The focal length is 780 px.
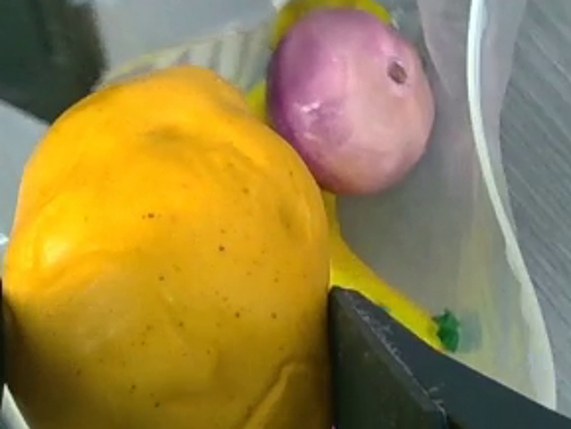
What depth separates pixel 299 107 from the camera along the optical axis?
301 millimetres

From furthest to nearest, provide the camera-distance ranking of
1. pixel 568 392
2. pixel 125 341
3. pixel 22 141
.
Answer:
pixel 22 141, pixel 568 392, pixel 125 341

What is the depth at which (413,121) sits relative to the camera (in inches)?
12.32

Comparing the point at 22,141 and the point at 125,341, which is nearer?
the point at 125,341

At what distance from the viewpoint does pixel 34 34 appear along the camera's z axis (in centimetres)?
14.9

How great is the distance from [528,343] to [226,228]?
0.921 feet

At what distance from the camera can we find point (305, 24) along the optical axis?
1.016ft

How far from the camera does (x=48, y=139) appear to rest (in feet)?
0.468

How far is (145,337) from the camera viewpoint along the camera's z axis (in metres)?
0.115

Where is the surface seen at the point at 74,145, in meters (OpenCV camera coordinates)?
(-0.038, -0.012, 0.134)

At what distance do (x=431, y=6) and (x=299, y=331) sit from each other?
0.300m

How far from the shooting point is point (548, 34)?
388mm

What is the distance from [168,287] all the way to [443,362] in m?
0.041

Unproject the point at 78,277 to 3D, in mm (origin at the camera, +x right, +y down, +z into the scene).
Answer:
(-32, 10, 118)

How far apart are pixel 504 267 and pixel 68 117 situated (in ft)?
0.916

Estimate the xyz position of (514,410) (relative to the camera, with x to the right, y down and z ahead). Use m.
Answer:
(0.025, 0.022, 0.090)

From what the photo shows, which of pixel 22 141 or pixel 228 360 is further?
pixel 22 141

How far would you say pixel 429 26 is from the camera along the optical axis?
15.44 inches

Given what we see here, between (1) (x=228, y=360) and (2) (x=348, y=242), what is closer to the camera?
(1) (x=228, y=360)

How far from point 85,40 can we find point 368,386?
9.2cm

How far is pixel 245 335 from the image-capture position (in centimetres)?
12.1

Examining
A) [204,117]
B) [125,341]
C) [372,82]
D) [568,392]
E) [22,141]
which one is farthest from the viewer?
[22,141]
